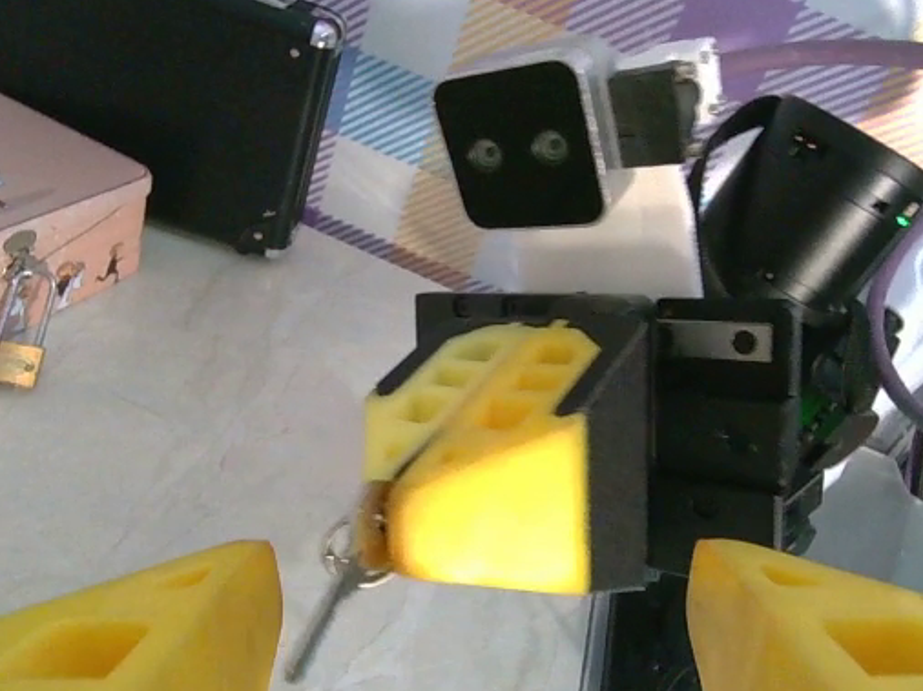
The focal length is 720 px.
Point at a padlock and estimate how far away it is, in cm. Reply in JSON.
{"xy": [11, 361], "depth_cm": 42.5}
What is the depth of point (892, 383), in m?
0.30
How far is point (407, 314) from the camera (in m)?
0.64
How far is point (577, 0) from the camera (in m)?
0.62
